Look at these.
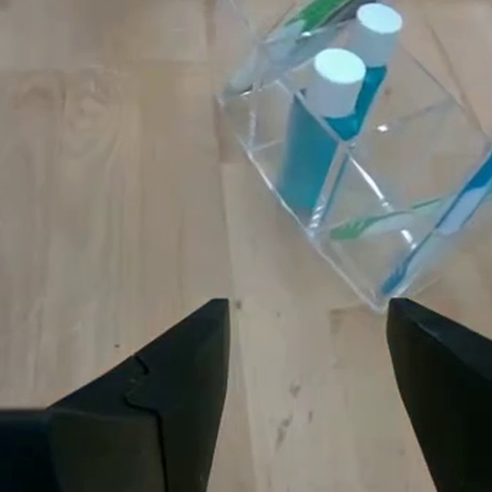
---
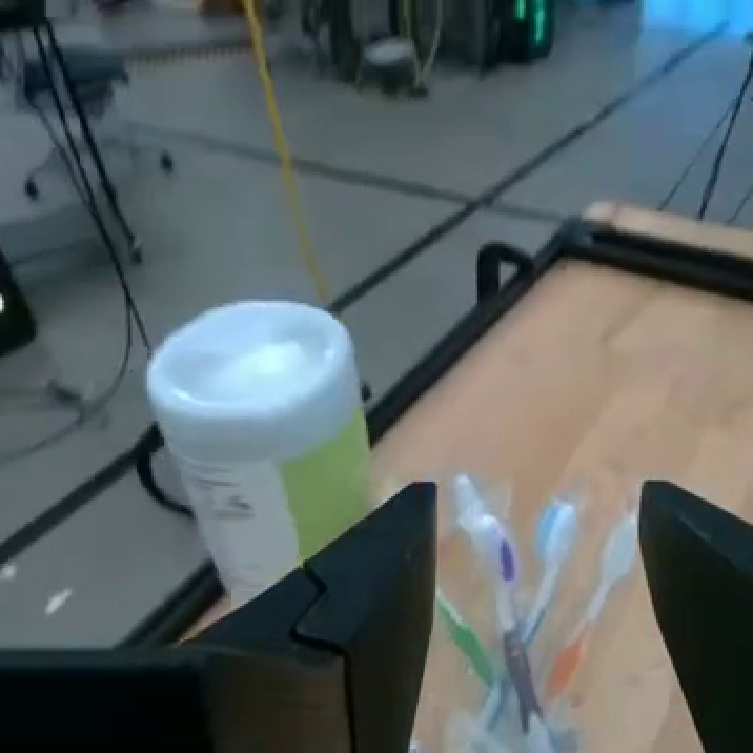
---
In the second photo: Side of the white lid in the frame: left.
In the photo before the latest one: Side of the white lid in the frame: right.
